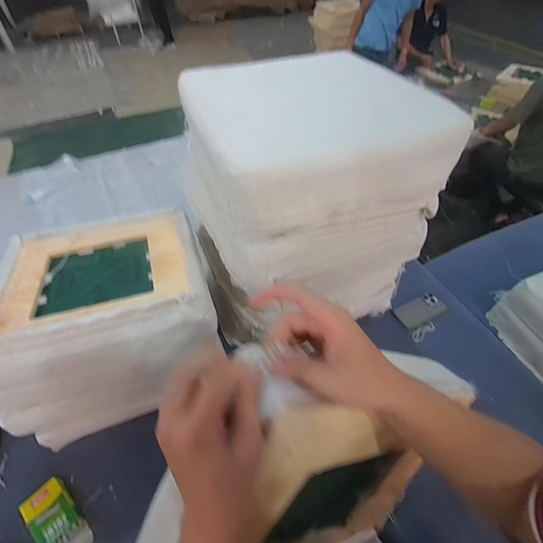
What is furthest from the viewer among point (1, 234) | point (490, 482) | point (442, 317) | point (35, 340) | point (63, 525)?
point (1, 234)

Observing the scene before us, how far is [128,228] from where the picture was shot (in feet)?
2.914

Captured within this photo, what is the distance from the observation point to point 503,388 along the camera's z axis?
0.888 metres

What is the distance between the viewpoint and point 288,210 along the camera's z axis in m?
0.540

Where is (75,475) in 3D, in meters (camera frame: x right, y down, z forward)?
(-0.464, 0.482, 0.793)

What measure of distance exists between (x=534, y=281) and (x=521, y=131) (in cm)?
170.6

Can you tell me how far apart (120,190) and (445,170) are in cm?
174.3

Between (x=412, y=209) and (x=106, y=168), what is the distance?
6.332ft

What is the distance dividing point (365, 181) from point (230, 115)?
36.5cm

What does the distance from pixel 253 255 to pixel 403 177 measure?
11.83 inches

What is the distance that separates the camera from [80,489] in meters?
0.776

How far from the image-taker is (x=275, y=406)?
30.5 cm

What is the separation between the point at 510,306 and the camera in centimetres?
102.2

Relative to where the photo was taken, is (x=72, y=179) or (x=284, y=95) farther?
(x=72, y=179)

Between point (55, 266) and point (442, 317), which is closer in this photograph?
point (55, 266)

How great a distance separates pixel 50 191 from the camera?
1.889m

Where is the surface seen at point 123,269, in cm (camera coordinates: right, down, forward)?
(-35.0, -0.4, 78.9)

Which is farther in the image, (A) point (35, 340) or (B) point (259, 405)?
(A) point (35, 340)

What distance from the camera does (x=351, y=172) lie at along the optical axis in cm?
54.5

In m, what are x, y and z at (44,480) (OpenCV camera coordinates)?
(-0.529, 0.486, 0.779)

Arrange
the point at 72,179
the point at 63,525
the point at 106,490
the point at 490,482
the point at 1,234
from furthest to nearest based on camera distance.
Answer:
the point at 72,179 → the point at 1,234 → the point at 106,490 → the point at 63,525 → the point at 490,482

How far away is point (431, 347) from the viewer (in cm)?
99.7

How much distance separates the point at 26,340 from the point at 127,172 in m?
1.631
